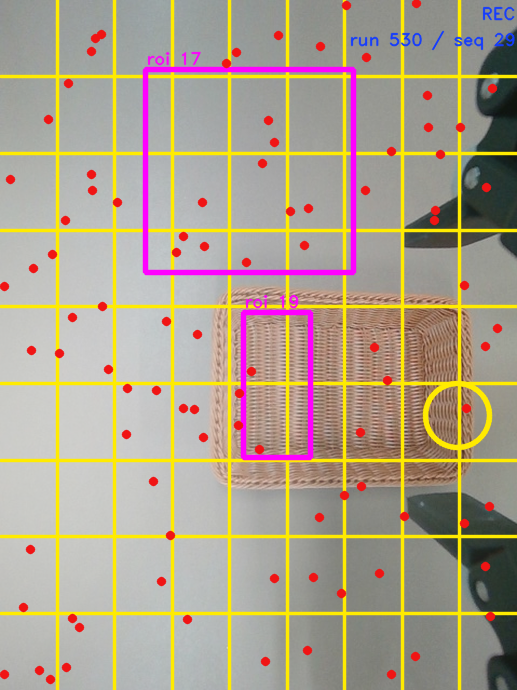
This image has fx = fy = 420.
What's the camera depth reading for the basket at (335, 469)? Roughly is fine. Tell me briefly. In this image, the depth of the basket at (335, 469) is roughly 54 centimetres.
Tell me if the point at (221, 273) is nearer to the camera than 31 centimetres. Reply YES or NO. NO
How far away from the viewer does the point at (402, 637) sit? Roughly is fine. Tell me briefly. The point at (402, 637) has a depth from the camera of 58 centimetres.
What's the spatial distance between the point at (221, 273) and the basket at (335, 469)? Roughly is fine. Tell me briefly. The point at (221, 273) and the basket at (335, 469) sit about 30 centimetres from each other.
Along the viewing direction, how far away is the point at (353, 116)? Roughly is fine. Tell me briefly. Along the camera's viewing axis, the point at (353, 116) is 60 centimetres out.
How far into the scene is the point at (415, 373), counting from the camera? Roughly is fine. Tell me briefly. The point at (415, 373) appears at a camera distance of 59 centimetres.
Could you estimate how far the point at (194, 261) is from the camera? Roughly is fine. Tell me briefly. From where the picture was taken, the point at (194, 261) is about 57 centimetres away.
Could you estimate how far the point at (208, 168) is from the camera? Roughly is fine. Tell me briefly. The z-distance from the camera to the point at (208, 168) is 57 centimetres.
